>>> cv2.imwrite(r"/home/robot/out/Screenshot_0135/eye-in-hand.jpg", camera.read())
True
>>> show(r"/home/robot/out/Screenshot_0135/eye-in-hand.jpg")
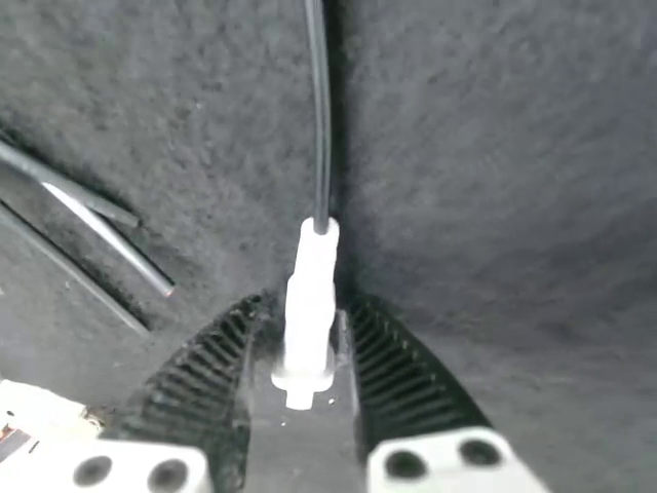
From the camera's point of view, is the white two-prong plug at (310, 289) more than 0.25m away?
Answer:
No.
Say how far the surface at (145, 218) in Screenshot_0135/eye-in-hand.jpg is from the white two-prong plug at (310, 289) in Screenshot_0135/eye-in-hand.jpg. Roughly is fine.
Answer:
~0.05m
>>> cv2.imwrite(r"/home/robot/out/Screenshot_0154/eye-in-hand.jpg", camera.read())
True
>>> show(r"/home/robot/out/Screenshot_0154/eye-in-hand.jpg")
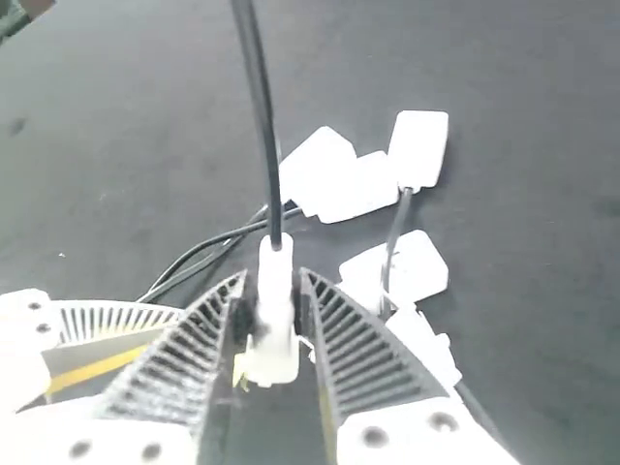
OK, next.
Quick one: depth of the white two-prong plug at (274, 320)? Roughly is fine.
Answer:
Depth: 0.13m.
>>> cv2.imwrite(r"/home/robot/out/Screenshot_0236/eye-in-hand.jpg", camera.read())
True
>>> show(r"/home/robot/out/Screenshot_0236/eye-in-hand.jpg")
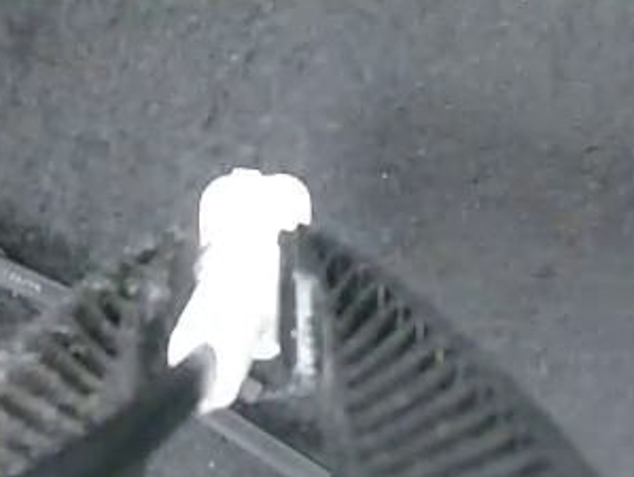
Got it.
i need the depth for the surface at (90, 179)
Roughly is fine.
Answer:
Roughly 0.17m.
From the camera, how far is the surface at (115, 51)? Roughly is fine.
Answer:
Depth: 0.16m.
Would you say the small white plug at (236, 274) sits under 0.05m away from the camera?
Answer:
No.
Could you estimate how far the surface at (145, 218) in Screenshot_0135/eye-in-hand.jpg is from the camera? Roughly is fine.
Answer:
The depth is 0.12m.
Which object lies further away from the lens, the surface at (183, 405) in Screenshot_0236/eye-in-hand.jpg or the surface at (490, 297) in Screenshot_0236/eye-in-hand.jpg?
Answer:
The surface at (490, 297) in Screenshot_0236/eye-in-hand.jpg, it's more distant.
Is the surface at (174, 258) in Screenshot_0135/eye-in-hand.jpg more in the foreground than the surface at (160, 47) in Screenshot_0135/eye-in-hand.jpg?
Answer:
No.
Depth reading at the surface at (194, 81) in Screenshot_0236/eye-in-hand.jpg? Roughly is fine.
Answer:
Looks like 0.16m.
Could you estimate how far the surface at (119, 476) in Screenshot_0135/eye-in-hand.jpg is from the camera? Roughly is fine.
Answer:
0.07m.
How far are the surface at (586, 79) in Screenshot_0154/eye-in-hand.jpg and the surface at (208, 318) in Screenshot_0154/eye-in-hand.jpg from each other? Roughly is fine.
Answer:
The distance is about 0.30m.
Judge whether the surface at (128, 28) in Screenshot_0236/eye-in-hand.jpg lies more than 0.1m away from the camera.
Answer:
Yes.
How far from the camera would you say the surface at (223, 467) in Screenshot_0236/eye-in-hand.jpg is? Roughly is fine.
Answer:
The depth is 0.19m.
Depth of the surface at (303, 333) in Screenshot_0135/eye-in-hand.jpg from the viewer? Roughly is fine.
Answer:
Around 0.11m.
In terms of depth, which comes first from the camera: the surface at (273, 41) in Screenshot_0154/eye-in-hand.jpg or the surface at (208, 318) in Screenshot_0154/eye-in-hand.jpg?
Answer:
The nearer one is the surface at (208, 318) in Screenshot_0154/eye-in-hand.jpg.
